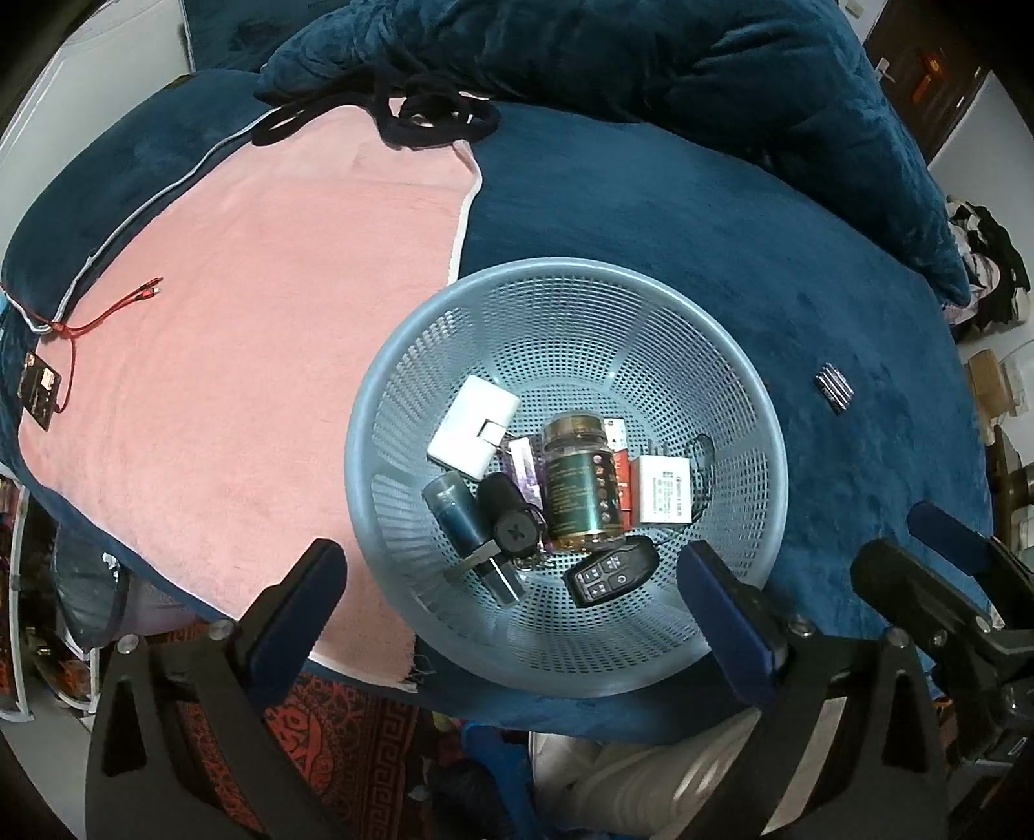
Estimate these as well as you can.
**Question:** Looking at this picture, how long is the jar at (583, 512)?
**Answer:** Probably 8.4 centimetres.

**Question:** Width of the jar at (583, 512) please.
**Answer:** Roughly 4.2 centimetres.

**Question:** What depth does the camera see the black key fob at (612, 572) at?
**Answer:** Estimated at 24.0 centimetres.

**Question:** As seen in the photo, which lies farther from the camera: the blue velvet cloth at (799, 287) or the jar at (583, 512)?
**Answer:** The more distant is the blue velvet cloth.

